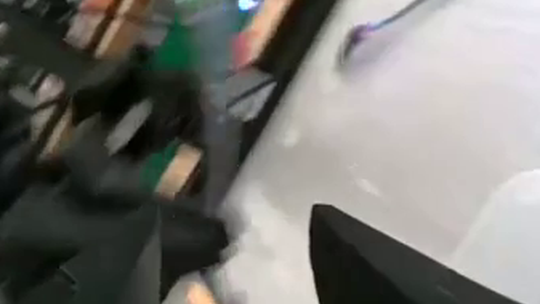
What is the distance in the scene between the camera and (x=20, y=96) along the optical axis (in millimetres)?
216

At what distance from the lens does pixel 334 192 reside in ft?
1.484

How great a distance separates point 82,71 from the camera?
49.1 centimetres

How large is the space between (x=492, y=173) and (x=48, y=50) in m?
0.391

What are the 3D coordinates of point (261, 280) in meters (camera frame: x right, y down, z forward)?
(-0.008, 0.116, 0.478)

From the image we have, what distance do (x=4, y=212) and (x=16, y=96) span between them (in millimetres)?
54

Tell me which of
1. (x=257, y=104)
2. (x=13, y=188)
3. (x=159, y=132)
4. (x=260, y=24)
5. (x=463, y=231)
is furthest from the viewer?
(x=260, y=24)

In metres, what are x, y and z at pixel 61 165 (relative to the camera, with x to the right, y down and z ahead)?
(-0.083, 0.005, 0.200)

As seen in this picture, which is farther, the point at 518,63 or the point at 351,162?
the point at 351,162

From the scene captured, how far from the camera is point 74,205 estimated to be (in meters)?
0.202

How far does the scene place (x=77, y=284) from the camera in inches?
2.64

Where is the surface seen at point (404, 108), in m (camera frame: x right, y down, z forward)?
(0.104, -0.035, 0.429)

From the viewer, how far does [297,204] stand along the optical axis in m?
0.484

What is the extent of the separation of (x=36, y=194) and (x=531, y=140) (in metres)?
0.283

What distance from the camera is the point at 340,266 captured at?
0.309 ft

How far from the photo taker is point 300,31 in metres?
0.593

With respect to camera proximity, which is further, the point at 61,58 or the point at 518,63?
the point at 61,58

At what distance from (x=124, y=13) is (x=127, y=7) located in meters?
0.021

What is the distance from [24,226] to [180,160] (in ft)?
1.618

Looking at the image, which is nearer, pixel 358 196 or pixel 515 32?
pixel 515 32

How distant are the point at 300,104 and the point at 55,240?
1.307 ft

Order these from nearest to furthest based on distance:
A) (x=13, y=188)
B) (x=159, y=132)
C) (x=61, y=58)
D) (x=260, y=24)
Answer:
(x=13, y=188)
(x=159, y=132)
(x=61, y=58)
(x=260, y=24)

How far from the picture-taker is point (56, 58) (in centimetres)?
48.2
